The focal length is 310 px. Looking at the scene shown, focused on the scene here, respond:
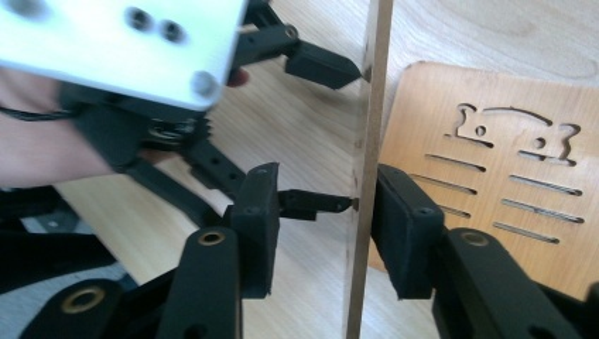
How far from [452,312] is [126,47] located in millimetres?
97

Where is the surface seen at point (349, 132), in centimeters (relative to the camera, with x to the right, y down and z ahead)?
(3.6, -2.7, 22.1)

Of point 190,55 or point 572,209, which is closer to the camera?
point 190,55

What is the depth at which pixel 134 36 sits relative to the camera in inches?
3.05

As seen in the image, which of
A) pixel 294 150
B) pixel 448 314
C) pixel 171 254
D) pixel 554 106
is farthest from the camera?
pixel 171 254

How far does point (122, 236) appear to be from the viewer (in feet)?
1.026

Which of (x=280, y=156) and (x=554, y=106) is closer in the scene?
(x=554, y=106)

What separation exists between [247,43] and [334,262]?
16.4 cm

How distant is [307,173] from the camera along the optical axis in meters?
0.234

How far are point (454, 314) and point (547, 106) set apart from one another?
170mm

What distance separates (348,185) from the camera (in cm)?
22.4

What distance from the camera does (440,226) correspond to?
0.225 feet

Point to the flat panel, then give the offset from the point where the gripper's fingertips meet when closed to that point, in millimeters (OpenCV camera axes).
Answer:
[493,163], offset (109, -10, 72)

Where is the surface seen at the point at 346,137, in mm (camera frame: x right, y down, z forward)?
(35, -23, 222)

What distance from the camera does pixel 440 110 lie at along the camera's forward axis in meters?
0.193

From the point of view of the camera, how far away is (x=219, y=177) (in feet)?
0.450

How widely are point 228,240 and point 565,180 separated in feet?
0.649

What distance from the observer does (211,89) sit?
0.271ft
